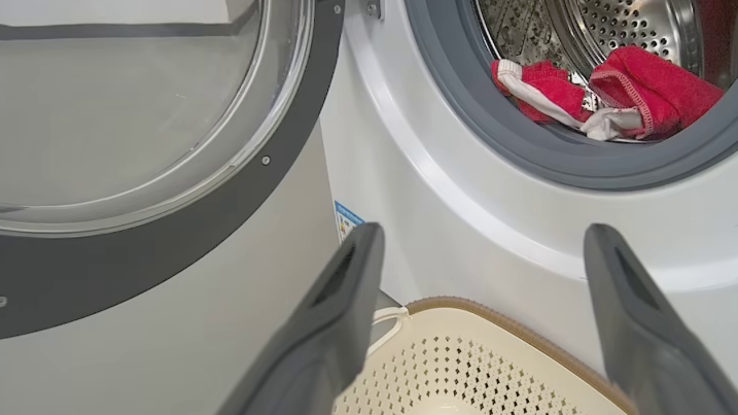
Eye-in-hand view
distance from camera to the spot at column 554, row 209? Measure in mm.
421 millimeters
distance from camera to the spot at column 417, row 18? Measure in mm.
452 millimeters
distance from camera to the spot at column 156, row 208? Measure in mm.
432 millimeters
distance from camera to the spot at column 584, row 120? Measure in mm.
446 millimeters
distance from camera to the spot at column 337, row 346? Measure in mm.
81 millimeters
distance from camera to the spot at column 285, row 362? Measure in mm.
76 millimeters
